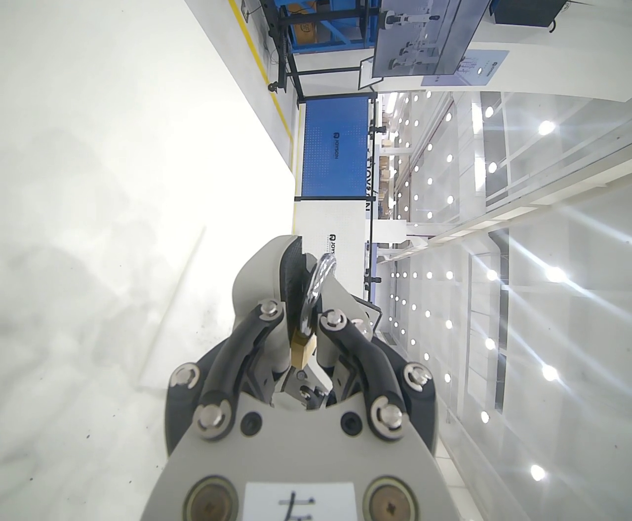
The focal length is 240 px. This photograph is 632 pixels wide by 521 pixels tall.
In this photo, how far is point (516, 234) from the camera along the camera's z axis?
4.57 metres

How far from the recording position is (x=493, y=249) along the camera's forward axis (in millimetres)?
5024

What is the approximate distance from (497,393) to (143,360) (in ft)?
21.43

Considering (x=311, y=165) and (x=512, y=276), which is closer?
(x=311, y=165)

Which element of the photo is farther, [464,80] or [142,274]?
[464,80]

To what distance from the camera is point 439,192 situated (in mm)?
6223

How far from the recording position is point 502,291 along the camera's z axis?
4.77 meters

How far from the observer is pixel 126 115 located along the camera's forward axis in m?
0.19

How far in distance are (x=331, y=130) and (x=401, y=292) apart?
17.498 ft

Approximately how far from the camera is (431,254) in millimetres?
6629

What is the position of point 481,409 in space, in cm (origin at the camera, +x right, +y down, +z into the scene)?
(376.9, 321.4, 483.3)

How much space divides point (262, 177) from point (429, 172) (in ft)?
24.05

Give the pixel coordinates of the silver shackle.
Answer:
(319,282)

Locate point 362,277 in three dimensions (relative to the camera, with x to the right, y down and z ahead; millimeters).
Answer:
(768, 233, 3271)

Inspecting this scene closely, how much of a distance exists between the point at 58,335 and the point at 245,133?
37.1 cm

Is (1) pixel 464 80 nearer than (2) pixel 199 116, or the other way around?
(2) pixel 199 116

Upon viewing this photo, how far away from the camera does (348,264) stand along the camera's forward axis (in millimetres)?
3317

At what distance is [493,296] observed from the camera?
4.90 meters
